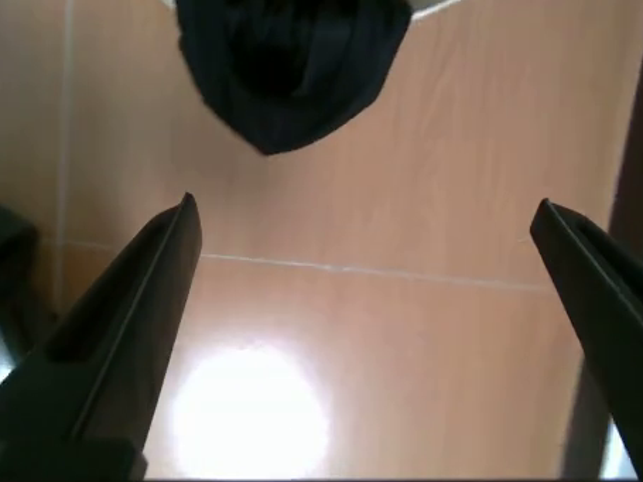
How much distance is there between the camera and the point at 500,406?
0.734m

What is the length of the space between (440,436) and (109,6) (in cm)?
80.8

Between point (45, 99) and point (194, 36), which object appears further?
point (45, 99)

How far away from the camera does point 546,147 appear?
2.224 ft

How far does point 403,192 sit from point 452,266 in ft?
0.456

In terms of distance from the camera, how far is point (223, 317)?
0.686m

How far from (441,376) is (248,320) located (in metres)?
0.319

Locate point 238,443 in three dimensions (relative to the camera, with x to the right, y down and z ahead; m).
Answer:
(-0.130, 0.316, 0.710)

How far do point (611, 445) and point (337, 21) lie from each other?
71.6 cm

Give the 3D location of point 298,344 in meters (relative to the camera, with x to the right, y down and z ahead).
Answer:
(-0.035, 0.159, 0.699)

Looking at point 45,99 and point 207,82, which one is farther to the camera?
point 45,99

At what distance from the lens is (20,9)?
612mm

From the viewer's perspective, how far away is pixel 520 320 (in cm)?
71.8

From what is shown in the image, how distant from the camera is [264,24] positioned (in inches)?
12.47

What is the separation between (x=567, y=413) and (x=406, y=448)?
10.92 inches

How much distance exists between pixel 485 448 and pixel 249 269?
1.599 feet

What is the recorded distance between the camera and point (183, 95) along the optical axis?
0.641 m

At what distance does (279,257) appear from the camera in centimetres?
68.2

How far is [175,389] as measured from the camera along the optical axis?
69.3 centimetres

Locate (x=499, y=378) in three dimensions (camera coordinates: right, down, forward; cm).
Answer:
(28.9, 22.3, 72.8)

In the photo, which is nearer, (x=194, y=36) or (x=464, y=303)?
(x=194, y=36)
